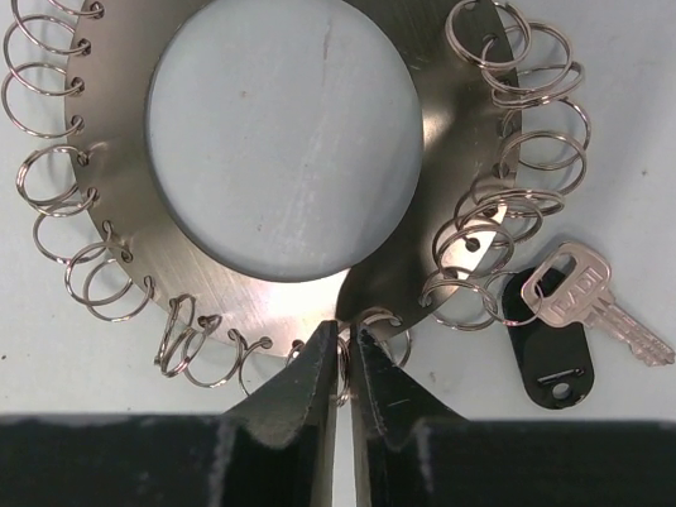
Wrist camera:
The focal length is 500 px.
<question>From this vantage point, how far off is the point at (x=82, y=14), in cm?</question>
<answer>Around 15.1 centimeters.</answer>
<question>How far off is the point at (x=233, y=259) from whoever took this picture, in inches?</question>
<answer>The point at (x=233, y=259) sits about 6.5 inches away.</answer>
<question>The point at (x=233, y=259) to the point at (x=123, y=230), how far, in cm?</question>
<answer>The distance is about 3.9 centimeters.</answer>
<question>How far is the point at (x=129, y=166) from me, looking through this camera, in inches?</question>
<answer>It's roughly 6.4 inches from the lens.</answer>
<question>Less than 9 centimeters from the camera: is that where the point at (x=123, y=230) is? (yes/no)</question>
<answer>No</answer>
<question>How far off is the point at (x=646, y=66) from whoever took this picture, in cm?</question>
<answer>Depth: 13.0 centimeters.</answer>
